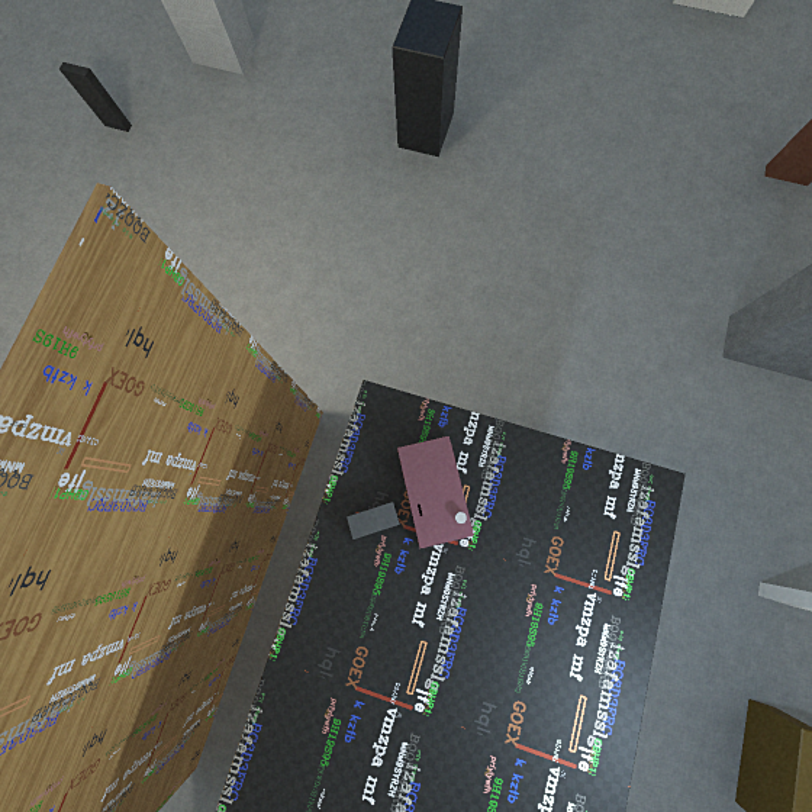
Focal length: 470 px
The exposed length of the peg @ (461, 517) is 1.4 centimeters.
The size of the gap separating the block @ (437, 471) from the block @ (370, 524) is 3.2 centimeters.
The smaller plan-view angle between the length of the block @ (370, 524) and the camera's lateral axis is 18°.
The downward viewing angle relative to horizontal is 77°.
